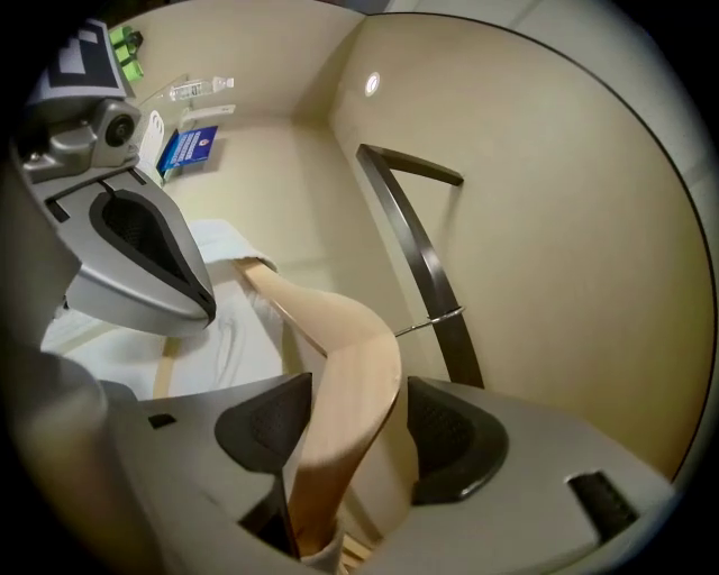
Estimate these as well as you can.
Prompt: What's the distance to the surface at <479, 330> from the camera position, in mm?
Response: 282 mm

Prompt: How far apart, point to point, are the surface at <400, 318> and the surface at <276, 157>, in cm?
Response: 65.3 cm

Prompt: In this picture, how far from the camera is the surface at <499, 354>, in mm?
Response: 247 mm

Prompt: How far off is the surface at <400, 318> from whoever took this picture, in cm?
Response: 42.8 cm

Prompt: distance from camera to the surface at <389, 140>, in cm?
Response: 37.1 cm

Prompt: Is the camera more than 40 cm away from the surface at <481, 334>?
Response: Nope

